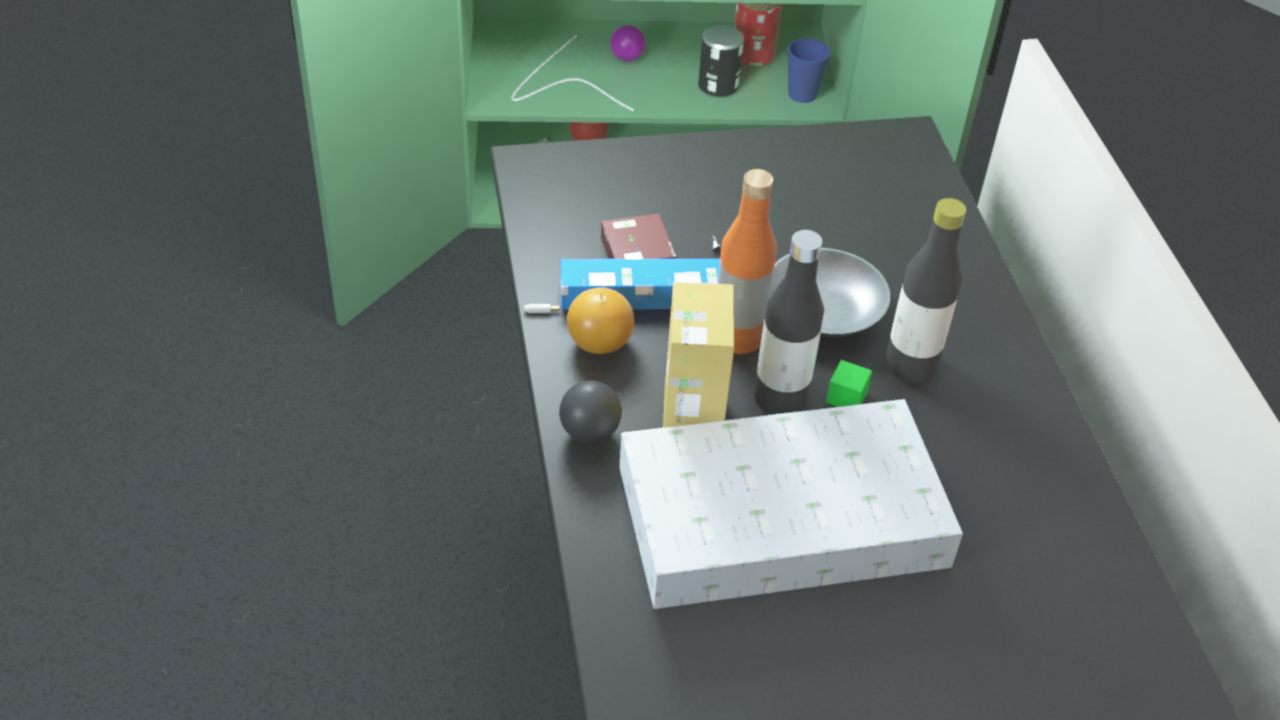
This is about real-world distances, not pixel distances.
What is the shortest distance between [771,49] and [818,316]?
1.29m

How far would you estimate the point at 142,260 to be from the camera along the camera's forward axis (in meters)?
2.65

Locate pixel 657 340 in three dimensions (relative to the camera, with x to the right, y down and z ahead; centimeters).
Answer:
(2.0, -2.2, 168.0)

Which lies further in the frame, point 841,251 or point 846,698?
point 841,251

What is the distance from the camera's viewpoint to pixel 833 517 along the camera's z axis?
4.724 feet

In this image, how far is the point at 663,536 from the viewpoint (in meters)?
1.41

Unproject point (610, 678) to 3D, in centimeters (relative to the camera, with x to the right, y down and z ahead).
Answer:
(-2.8, 29.7, 136.7)

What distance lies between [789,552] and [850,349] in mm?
354

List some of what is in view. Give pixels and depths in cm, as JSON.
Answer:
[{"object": "bottle", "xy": [750, 261], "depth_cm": 157.1}]

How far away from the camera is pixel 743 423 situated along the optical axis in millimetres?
1521

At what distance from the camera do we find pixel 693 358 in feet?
4.79

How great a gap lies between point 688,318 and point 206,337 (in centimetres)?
132.4

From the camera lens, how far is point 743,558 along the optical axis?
1400 millimetres

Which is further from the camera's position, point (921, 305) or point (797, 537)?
point (921, 305)

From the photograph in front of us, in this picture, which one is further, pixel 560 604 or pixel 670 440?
pixel 560 604

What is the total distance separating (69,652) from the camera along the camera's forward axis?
208.2 centimetres

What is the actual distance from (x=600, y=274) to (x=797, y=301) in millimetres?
292

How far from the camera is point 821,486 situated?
1.47 m
